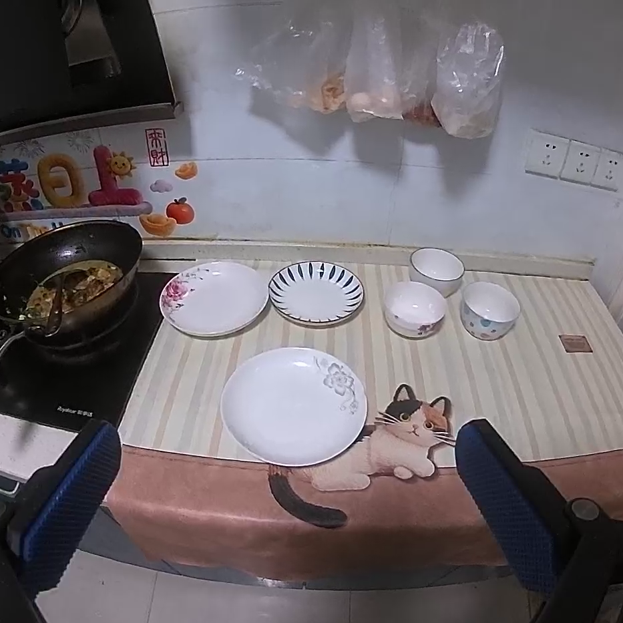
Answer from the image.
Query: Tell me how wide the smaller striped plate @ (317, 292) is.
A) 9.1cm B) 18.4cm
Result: B
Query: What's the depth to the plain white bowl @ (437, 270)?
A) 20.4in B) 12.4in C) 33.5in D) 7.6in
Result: C
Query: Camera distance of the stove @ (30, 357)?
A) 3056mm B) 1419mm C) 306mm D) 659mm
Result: D
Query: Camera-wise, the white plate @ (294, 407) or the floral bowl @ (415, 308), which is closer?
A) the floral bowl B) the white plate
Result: B
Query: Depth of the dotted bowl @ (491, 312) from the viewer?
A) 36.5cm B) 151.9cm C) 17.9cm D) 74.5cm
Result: D
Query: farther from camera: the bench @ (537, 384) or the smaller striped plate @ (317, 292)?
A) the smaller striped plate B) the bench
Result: A
